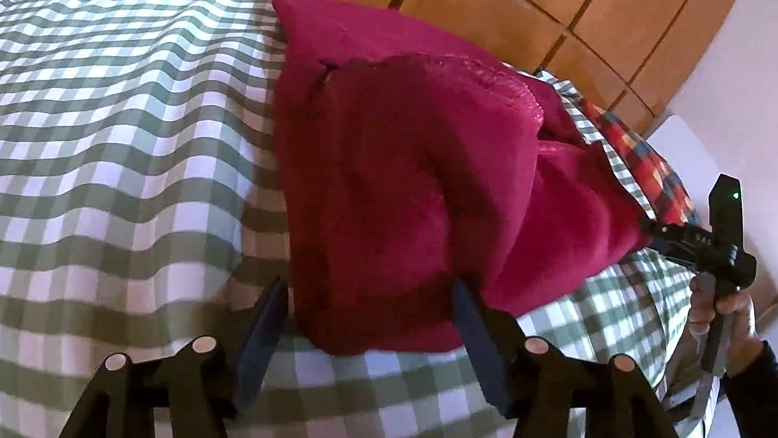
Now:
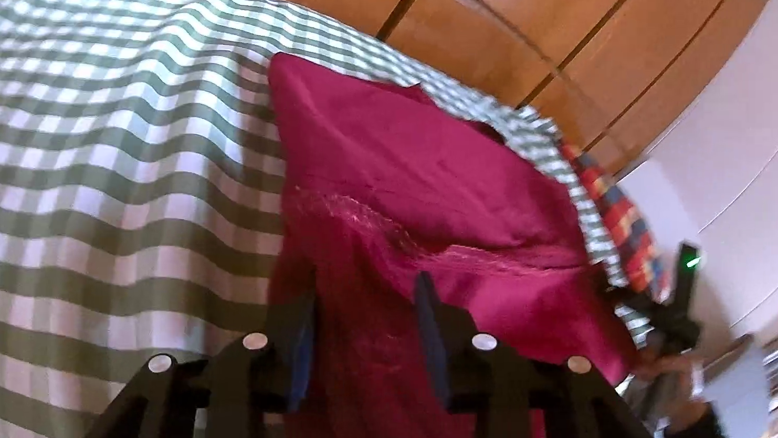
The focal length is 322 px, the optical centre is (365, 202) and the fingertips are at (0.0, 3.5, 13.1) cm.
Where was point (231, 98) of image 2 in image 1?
[245, 75]
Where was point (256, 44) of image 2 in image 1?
[265, 29]
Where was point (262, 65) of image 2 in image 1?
[272, 46]
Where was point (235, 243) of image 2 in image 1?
[258, 203]
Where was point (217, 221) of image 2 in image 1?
[237, 180]
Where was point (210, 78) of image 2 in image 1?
[222, 59]
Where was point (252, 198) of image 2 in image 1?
[272, 158]
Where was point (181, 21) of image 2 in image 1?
[188, 17]
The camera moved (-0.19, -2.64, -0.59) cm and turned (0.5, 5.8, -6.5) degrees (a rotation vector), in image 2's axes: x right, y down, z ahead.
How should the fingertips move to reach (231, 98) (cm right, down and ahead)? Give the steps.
Same point in image 1: (245, 75)
Lens distortion: too large to triangulate
Depth by eye ≈ 20.6 cm
Right of the camera ≈ -9.5 cm
Down from the camera ≈ -7.3 cm
From the fingertips = (right, down, depth) - fingertips = (-9.5, -7.3, 20.6) - (0.0, 3.5, 13.1) = (-9.5, -10.8, 7.5) cm
Between the fingers? no
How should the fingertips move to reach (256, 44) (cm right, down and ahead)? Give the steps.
Same point in image 1: (265, 29)
Lens distortion: too large to triangulate
Depth by eye ≈ 26.4 cm
Right of the camera ≈ -10.2 cm
Down from the camera ≈ -14.8 cm
From the fingertips = (right, down, depth) - fingertips = (-10.2, -14.8, 26.4) - (0.0, 3.5, 13.1) = (-10.2, -18.3, 13.3) cm
Between the fingers? no
